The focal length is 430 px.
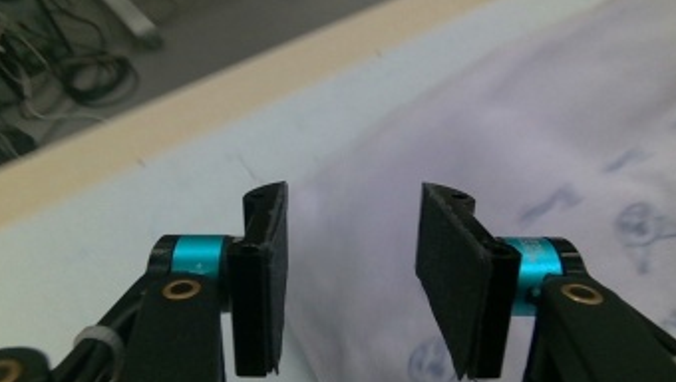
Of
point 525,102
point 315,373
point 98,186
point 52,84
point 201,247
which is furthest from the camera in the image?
point 52,84

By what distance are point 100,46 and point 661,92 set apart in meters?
1.549

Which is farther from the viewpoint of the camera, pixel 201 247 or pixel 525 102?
pixel 525 102

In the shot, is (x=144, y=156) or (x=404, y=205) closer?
(x=404, y=205)

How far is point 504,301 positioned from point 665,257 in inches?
8.80

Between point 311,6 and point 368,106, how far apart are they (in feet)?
4.423

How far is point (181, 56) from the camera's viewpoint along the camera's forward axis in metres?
1.373

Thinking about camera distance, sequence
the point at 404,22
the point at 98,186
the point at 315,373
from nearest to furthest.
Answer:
the point at 315,373 < the point at 98,186 < the point at 404,22

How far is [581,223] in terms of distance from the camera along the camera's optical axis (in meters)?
0.255

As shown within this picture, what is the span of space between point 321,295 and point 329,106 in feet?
0.471

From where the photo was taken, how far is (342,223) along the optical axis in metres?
0.255

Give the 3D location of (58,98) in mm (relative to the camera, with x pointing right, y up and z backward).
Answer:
(-847, 280, -1258)

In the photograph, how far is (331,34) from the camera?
1.250ft

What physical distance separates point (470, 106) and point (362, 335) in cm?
18.3

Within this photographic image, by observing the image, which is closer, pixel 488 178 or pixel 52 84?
pixel 488 178

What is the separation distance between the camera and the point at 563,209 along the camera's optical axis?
10.27 inches

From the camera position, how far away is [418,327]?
0.721ft

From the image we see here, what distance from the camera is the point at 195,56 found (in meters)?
1.373

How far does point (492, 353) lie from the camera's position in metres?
0.079

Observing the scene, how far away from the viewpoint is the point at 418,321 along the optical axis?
0.221 meters

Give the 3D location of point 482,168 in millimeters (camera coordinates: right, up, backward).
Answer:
(91, 14, -279)

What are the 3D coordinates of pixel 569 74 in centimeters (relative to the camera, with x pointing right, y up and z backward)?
(17.3, 8.7, -33.4)

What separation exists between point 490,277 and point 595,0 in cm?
41.7
